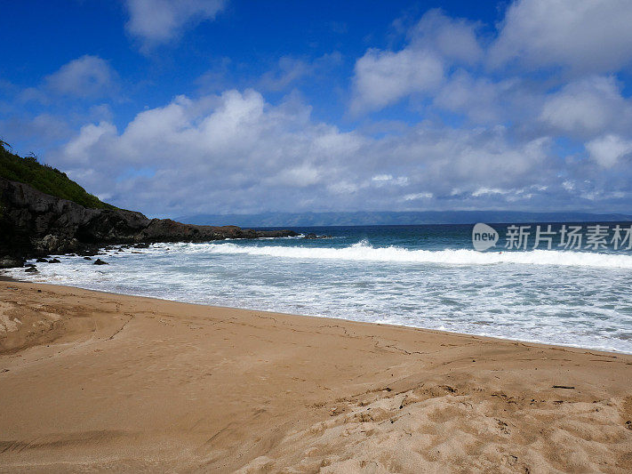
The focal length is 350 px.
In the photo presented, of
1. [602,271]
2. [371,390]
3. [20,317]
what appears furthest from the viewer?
[602,271]

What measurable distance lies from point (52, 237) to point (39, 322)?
2823cm

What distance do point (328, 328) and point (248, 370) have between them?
275cm

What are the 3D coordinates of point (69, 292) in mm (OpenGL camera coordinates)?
(-8355, -1878, -11798)

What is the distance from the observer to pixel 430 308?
9667mm

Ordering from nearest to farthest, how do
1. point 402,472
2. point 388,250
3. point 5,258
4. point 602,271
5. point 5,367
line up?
point 402,472
point 5,367
point 602,271
point 5,258
point 388,250

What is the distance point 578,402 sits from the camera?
323 centimetres

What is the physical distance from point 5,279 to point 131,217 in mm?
33730

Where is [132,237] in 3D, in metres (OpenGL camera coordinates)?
(-24.30, -0.15, -46.19)

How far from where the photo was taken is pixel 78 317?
796 cm

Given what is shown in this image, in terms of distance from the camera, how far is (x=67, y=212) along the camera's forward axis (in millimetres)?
37459

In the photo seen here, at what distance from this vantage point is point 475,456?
8.13 ft

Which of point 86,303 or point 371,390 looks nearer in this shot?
point 371,390

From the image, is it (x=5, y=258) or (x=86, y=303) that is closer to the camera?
(x=86, y=303)

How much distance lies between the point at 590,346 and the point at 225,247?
1442 inches

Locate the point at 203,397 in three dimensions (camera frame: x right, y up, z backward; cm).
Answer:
(-137, -194, -422)

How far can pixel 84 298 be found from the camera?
10.4 metres

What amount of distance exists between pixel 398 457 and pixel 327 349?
12.2ft

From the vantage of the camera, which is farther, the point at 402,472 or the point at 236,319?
the point at 236,319

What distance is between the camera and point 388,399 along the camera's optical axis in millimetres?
3666

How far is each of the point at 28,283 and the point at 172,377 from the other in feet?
42.5

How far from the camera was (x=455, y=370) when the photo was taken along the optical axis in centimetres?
460

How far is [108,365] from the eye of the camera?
208 inches
